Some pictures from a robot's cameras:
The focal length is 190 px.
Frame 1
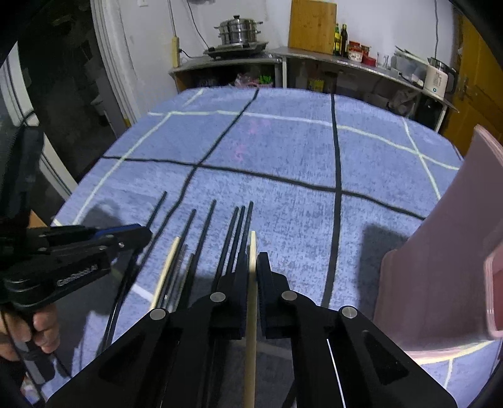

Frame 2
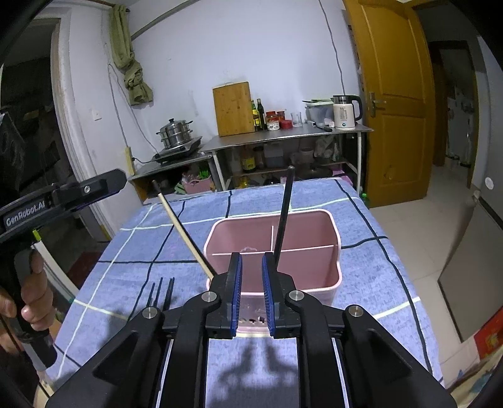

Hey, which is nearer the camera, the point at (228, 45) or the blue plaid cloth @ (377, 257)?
The blue plaid cloth @ (377, 257)
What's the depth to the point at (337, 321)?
Approximately 6.2 cm
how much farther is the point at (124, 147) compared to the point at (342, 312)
Approximately 118.1 cm
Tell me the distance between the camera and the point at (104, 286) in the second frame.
Approximately 35.7 cm
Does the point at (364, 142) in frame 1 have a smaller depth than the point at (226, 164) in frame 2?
Yes
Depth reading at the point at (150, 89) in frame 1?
Approximately 90.4 cm
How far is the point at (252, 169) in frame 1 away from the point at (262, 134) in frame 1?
Approximately 8.1 cm
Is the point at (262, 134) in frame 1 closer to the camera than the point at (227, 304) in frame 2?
No
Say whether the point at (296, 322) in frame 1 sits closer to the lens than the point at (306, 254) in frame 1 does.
Yes
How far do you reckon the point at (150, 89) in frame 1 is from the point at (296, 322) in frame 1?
Approximately 131.4 cm
